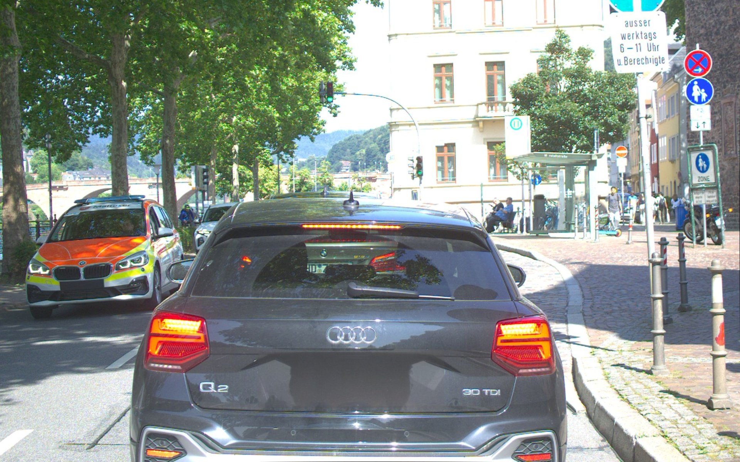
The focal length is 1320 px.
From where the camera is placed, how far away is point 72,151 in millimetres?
49070

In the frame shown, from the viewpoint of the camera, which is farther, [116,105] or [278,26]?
[116,105]

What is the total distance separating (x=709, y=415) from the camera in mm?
8000

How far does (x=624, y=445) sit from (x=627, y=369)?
237 centimetres

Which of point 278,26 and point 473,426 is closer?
point 473,426

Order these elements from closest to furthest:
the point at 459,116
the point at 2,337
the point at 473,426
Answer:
the point at 473,426
the point at 2,337
the point at 459,116

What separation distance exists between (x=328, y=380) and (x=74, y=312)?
49.4ft

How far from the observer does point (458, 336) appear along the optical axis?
4893mm

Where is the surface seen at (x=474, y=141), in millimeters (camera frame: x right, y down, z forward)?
(5550, -4397, 68744)

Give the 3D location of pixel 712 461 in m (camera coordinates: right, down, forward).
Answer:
(1.77, 1.20, 6.79)

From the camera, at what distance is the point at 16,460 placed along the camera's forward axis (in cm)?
770

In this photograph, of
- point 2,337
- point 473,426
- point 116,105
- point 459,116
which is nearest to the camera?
point 473,426

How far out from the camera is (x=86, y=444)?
815 centimetres

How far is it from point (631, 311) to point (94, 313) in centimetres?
783

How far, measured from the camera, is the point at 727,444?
7122 millimetres

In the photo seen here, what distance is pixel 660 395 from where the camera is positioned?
8.85 m

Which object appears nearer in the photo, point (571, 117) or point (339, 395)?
point (339, 395)

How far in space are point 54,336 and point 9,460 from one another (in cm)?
801

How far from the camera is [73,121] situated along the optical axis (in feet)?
161

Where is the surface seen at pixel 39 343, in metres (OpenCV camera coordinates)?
(-3.68, 1.30, 14.81)

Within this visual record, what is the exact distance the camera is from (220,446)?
4.83m

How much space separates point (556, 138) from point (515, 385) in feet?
128

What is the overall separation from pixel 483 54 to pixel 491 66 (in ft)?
2.45
